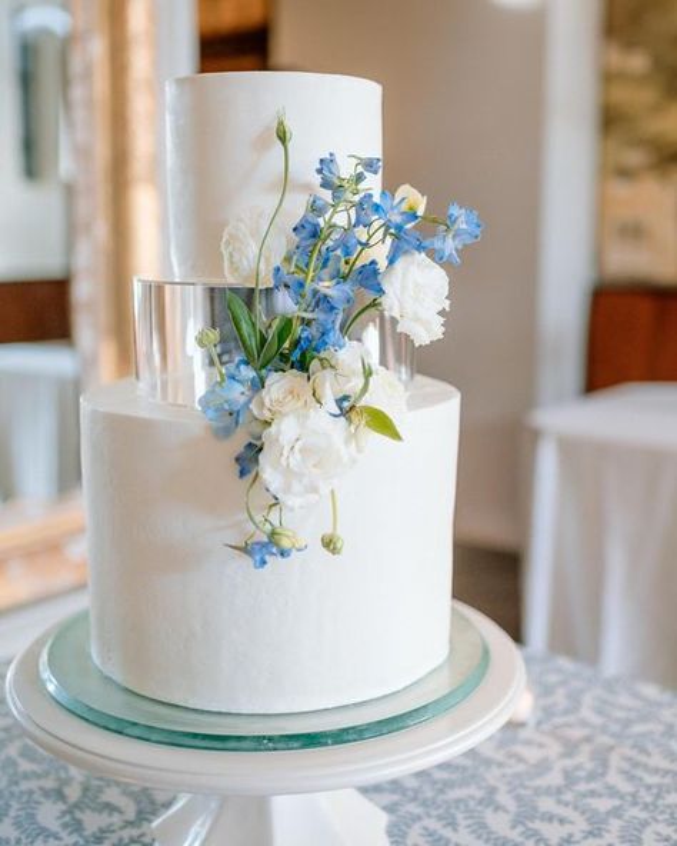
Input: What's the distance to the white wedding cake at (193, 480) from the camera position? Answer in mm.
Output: 876 millimetres
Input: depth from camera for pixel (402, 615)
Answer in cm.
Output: 91.8 centimetres
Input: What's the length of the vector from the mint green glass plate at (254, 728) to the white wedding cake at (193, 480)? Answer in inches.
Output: 5.5 inches
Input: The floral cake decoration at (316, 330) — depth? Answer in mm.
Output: 821 millimetres
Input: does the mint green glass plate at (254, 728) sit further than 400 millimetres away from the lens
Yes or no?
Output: yes
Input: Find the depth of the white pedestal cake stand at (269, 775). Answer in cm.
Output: 82.2 centimetres
